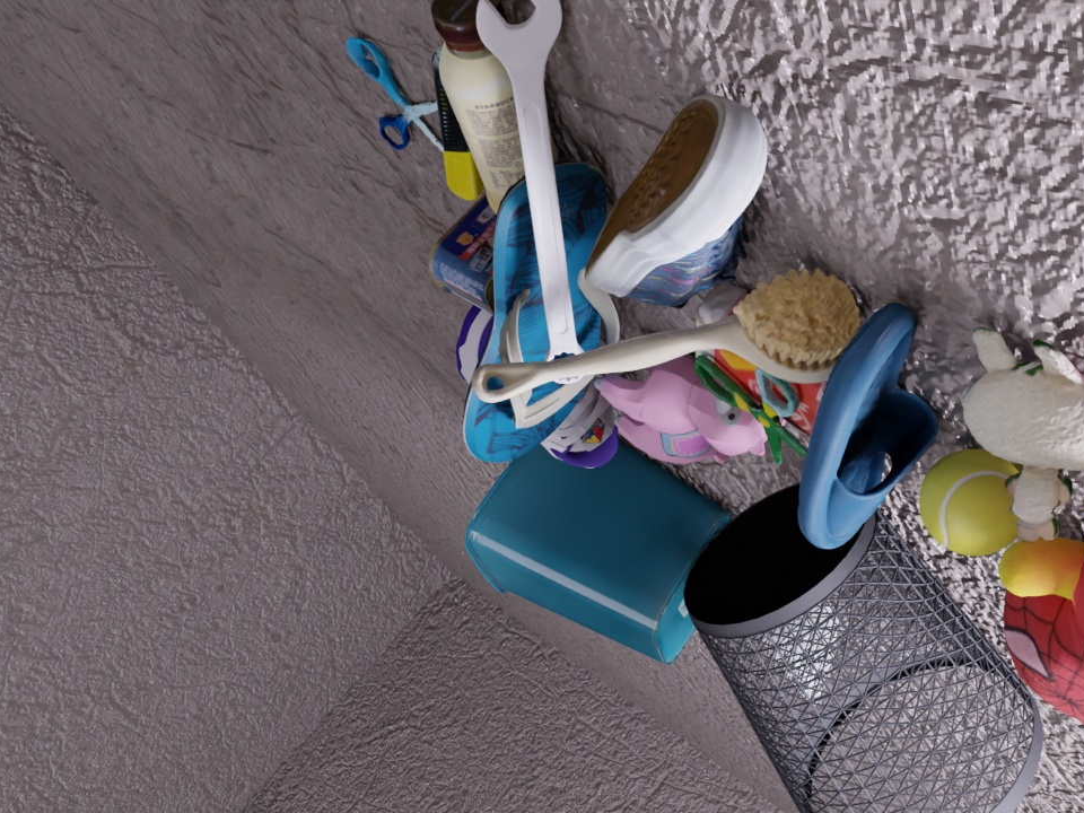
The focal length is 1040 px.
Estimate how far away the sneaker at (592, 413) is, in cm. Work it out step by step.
Opposite edges: (457, 338), (617, 452)
True span across the line of sight ~ 17.3 cm
Apparent span = sqrt((617 - 457)**2 + (452 - 338)**2) = 196 px
Depth = focal length * true span / apparent span = 1040 * 17.3 / 196 = 91.8 cm
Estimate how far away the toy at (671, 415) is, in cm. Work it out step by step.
Opposite edges: (617, 427), (764, 427)
True span across the line of sight ~ 11.7 cm
Apparent span = 764 - 617 = 147 px
Depth = focal length * true span / apparent span = 1040 * 11.7 / 147 = 82.8 cm
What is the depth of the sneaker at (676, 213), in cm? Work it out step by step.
Opposite edges: (735, 102), (636, 299)
True span across the line of sight ~ 12.8 cm
Apparent span = sqrt((735 - 636)**2 + (299 - 102)**2) = 220 px
Depth = focal length * true span / apparent span = 1040 * 12.8 / 220 = 60.5 cm
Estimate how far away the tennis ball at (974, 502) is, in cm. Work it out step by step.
Opposite edges: (971, 448), (971, 556)
True span across the line of sight ~ 6.6 cm
Apparent span = 556 - 448 = 108 px
Depth = focal length * true span / apparent span = 1040 * 6.6 / 108 = 63.6 cm
